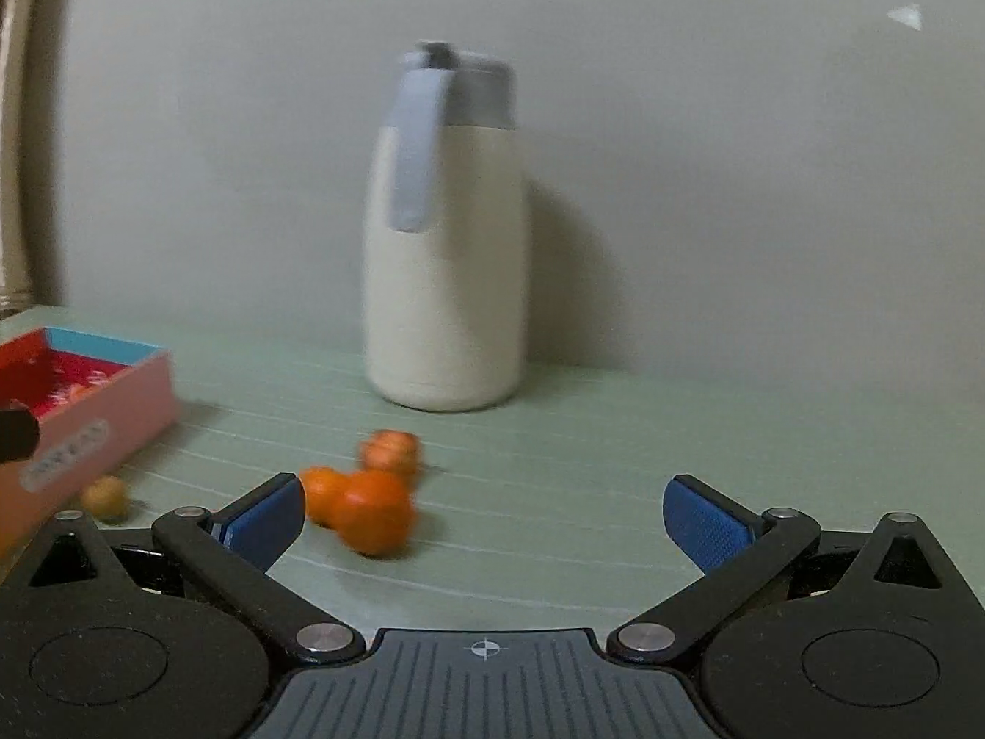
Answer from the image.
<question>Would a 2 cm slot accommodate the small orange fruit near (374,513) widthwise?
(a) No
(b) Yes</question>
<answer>a</answer>
